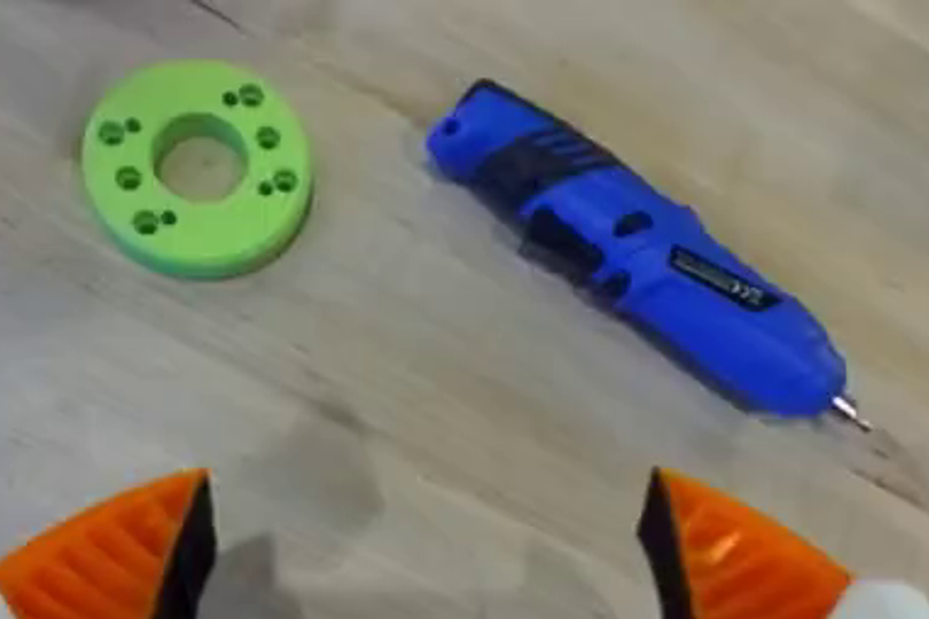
Planning a pinch grasp on the lime-green disc located at 188,98: how wide is it? Tell me briefly.
That'd be about 0.088 meters.
the depth at the lime-green disc located at 188,98? Tell me briefly.
The camera is 0.358 meters from the lime-green disc located at 188,98.
How much length does the chunky blue cylindrical screwdriver located at 622,240 have? Tell me briefly.
0.231 meters, roughly.
The chunky blue cylindrical screwdriver located at 622,240: how wide? Tell me briefly.
Best guess: 0.052 meters.
Quick one: depth of the chunky blue cylindrical screwdriver located at 622,240? Tell me briefly.
Estimated at 0.366 meters.
